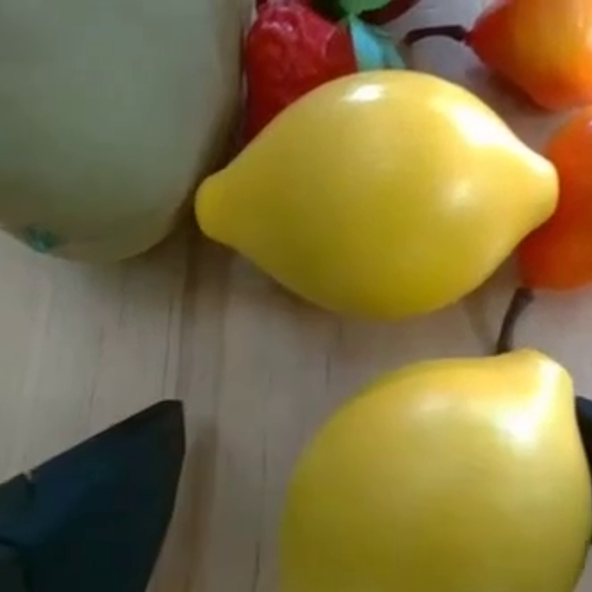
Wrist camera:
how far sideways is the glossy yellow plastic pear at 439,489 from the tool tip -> The side offset from the fingertips to the glossy yellow plastic pear at 439,489 works out to 0.3 centimeters right.
